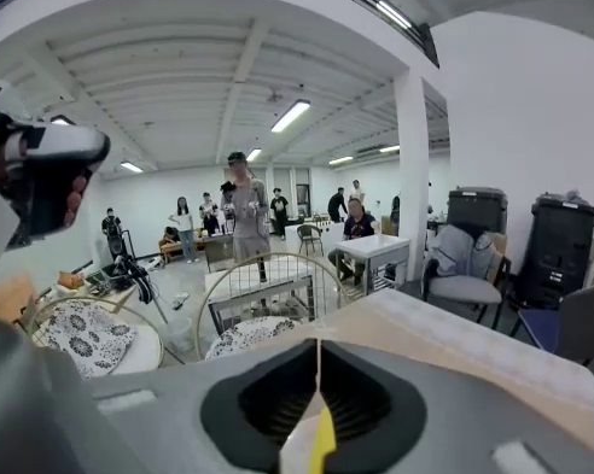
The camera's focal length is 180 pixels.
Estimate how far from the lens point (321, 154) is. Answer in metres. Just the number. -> 5.386
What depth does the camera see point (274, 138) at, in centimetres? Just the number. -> 426.5
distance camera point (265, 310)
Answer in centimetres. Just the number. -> 130.9
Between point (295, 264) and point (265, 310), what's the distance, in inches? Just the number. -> 16.6
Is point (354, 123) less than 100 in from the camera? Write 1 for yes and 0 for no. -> 0
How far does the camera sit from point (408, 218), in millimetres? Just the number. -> 1704
